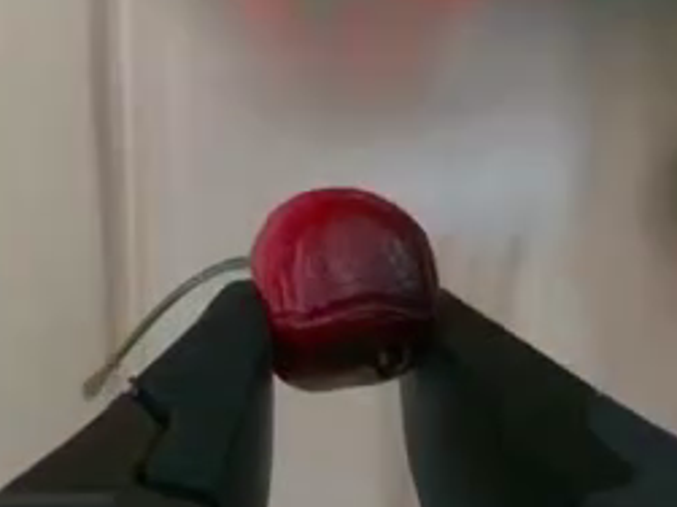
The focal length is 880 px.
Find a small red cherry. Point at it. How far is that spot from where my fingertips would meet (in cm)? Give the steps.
Where the fingertips would meet: pixel (333, 321), depth ≈ 11.0 cm
Small red cherry: pixel (343, 281), depth ≈ 9.4 cm
Forward = object depth - fingertip depth = 9.4 - 11.0 = -1.6 cm
Right of the fingertips ≈ 0.0 cm
Down from the fingertips ≈ -0.7 cm
Straight-line distance = √(forward² + right² + down²) = √((-1.6)² + 0.0² + (-0.7)²) = 1.7 cm
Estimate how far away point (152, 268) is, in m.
0.180
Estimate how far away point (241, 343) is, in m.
0.087
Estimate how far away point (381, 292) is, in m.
0.094
